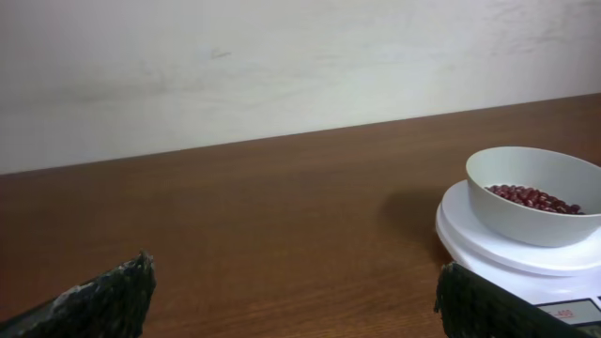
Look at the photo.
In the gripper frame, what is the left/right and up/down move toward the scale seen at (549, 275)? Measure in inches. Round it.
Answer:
right: 8 inches; down: 5 inches
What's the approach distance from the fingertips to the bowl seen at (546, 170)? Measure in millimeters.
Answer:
217 millimeters
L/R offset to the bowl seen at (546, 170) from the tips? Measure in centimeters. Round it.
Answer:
right: 26 centimeters
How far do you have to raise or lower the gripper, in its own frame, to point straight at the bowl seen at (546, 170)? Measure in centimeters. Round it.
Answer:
down: 7 centimeters
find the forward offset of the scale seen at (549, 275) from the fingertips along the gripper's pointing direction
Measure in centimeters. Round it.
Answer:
12 centimeters
